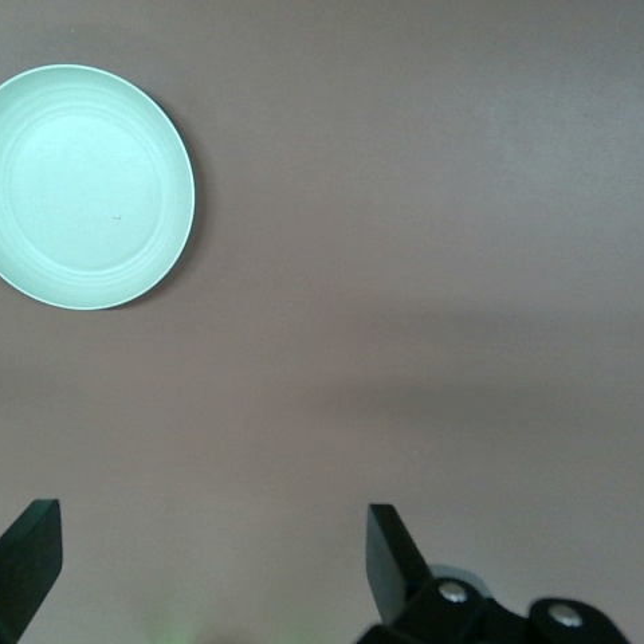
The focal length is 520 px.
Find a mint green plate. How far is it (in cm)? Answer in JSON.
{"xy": [75, 173], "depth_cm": 50.9}
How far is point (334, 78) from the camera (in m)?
0.489
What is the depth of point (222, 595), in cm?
63.6
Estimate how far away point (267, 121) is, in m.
0.499
